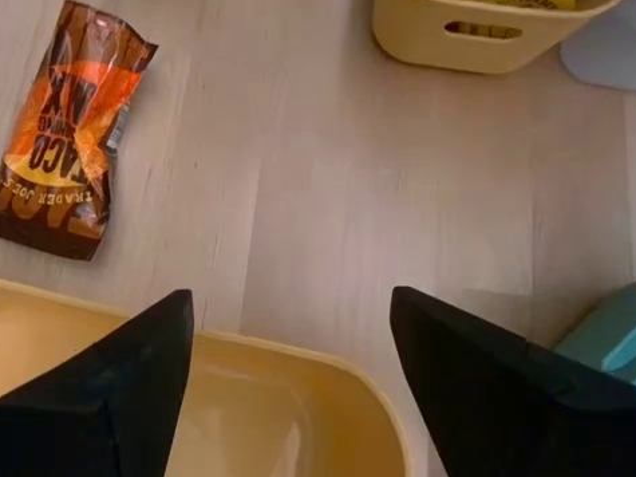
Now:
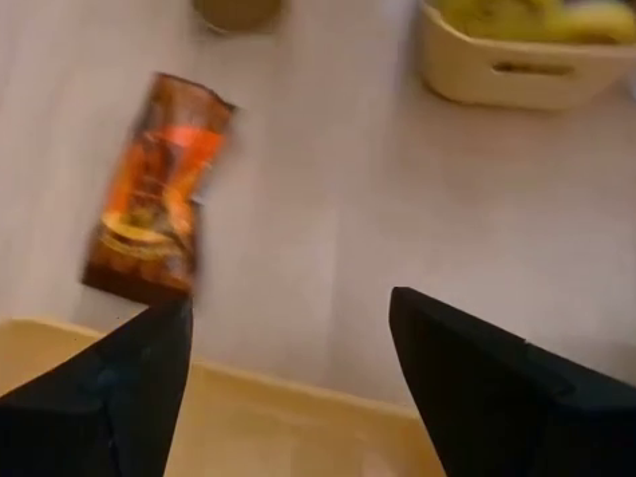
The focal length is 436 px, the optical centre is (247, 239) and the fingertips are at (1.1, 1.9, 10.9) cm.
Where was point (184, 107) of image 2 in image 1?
[97, 41]
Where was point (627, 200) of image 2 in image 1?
[537, 162]
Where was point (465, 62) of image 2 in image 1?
[416, 18]
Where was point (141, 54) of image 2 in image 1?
out of view
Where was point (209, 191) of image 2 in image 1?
[123, 133]
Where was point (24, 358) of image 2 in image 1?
out of view
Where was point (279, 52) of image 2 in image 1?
out of view
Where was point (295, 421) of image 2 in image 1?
[228, 376]
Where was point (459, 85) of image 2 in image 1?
[407, 43]
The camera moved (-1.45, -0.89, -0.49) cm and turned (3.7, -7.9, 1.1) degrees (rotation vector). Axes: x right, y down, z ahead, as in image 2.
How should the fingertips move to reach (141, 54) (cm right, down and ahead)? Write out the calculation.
Match in image 1: out of view, so can't triangulate
Depth by eye ≈ 29.0 cm
Right of the camera = (x − centre x) × depth / focal length = (141 − 247) × 29.0 / 436 = -7.1 cm
Down from the camera = (y − centre y) × depth / focal length = (54 − 239) × 29.0 / 436 = -12.3 cm
From the fingertips = (right, down, depth) − fingertips = (-7.1, -12.3, 29.0) − (1.1, 1.9, 10.9) = (-8.2, -14.2, 18.1) cm
Between the fingers? no
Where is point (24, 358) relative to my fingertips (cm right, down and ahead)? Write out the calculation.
Match in image 1: out of view, so can't triangulate
Depth by eye ≈ 18.6 cm
Right of the camera = (x − centre x) × depth / focal length = (24 − 247) × 18.6 / 436 = -9.5 cm
Down from the camera = (y − centre y) × depth / focal length = (358 − 239) × 18.6 / 436 = 5.1 cm
From the fingertips = (right, down, depth) − fingertips = (-9.5, 5.1, 18.6) − (1.1, 1.9, 10.9) = (-10.6, 3.2, 7.7) cm
Between the fingers? no
